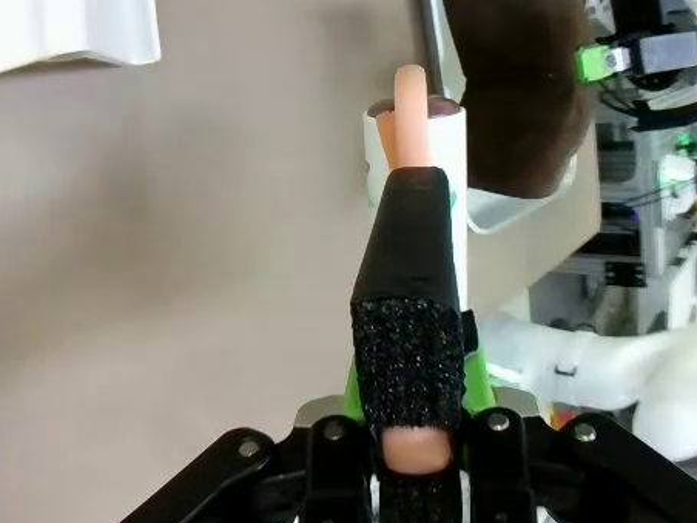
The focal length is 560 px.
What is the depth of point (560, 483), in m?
0.099
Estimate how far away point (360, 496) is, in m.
0.089
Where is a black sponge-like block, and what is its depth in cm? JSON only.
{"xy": [407, 338], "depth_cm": 10.3}
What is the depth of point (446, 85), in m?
0.564
